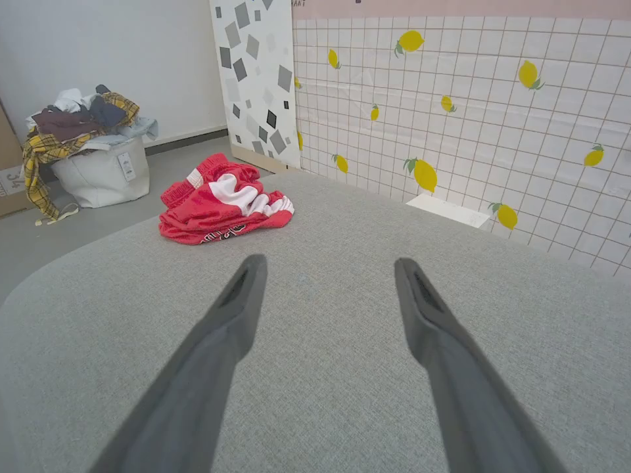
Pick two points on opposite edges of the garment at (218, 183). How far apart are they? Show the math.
Physical span ≈ 11.2 cm
Edge pixels: (212, 155), (230, 237)
Apparent span = sqrt((230 - 212)^2 + (237 - 155)^2) = 84 px
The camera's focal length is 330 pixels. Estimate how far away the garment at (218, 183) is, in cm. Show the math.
Distance from the camera = focal length * physical span / apparent span = 330 * 11.2 / 84 = 44.0 cm
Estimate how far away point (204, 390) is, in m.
0.069
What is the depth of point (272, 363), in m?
0.266
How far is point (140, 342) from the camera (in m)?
0.296
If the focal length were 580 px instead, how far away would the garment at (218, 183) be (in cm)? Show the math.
Distance from the camera = focal length * physical span / apparent span = 580 * 11.2 / 84 = 77.3 cm
